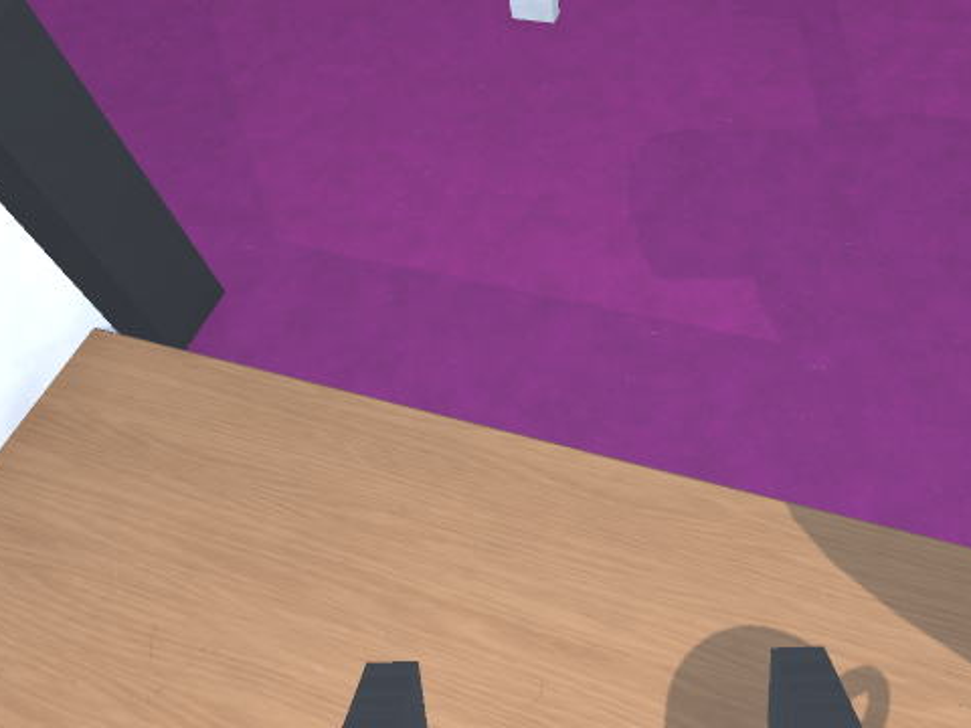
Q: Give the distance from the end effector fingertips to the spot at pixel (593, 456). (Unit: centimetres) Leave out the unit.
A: 42.9
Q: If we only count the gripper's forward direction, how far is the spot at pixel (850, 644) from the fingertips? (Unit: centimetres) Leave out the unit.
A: 28.2
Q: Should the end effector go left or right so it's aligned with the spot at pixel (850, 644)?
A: right
